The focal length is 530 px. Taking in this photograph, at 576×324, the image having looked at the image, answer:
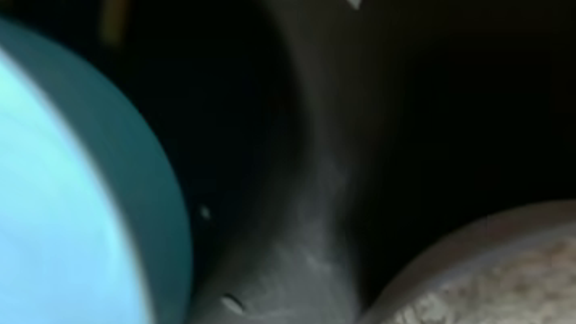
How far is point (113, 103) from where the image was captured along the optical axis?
0.384 feet

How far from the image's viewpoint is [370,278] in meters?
0.121

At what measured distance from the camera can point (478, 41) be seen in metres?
0.107

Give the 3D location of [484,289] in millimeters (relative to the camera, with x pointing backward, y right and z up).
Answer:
(-102, 40, -26)

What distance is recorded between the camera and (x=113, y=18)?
4.76 inches

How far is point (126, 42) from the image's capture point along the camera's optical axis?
4.79 inches

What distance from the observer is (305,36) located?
114mm

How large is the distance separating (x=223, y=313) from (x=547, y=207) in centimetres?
8.1

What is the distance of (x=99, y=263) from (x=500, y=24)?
0.352 feet

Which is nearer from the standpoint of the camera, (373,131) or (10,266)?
(373,131)

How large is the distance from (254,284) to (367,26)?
0.065 m

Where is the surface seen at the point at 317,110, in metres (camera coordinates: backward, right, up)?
(-0.116, 0.007, 0.011)

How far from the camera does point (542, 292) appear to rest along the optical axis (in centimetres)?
10.1

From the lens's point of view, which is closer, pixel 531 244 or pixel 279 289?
pixel 531 244

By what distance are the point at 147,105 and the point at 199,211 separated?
2.7 centimetres

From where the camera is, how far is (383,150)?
0.115 m

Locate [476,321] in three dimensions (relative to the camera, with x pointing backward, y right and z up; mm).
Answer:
(-103, 39, -33)

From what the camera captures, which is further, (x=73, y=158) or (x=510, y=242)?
(x=73, y=158)

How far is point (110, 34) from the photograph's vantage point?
0.400ft

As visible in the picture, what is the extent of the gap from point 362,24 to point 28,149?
0.269 feet

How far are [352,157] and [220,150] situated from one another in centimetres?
3.0
